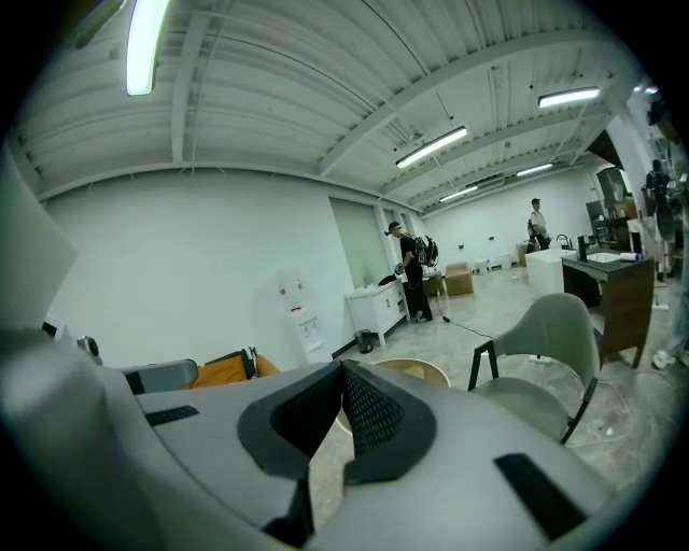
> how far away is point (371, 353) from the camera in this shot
Roughly 2.07 metres.
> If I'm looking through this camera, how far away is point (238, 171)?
Roughly 1.61 metres.
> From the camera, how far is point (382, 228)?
Roughly 3.81 metres.
